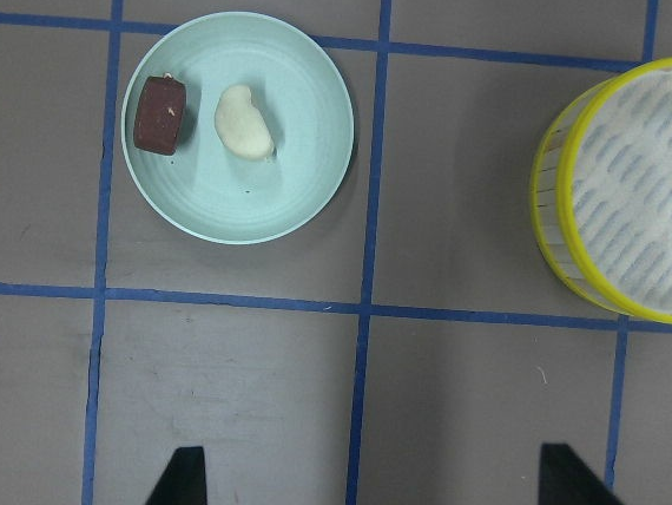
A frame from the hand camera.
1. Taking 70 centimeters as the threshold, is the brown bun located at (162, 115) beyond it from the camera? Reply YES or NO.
NO
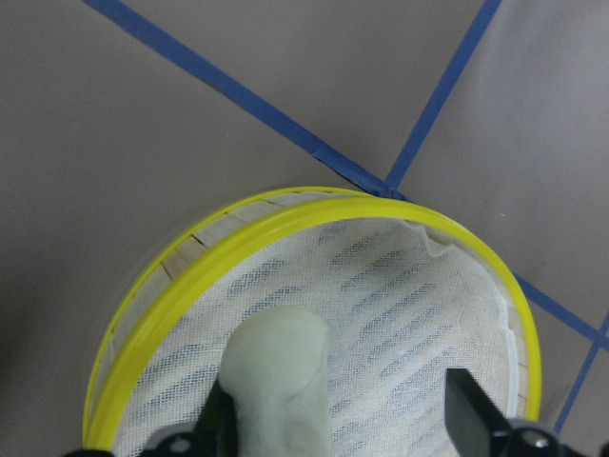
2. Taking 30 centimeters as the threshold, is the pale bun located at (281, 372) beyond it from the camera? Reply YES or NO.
NO
